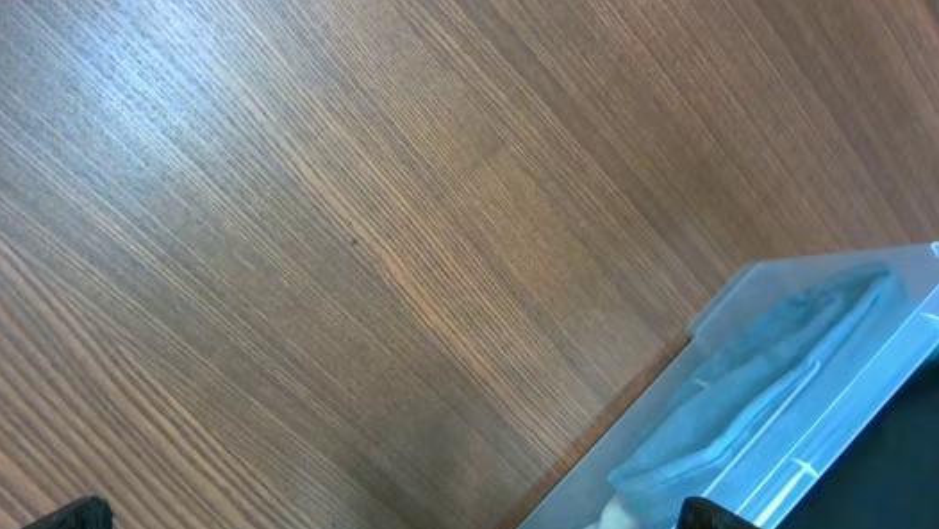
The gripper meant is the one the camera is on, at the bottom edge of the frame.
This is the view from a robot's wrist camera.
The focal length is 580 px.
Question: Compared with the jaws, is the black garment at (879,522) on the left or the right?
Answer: Right.

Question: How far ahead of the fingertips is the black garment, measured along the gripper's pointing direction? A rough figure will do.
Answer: Approximately 0.12 m.

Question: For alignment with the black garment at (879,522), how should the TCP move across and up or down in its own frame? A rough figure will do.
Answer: 0.22 m right, then 0.12 m down.

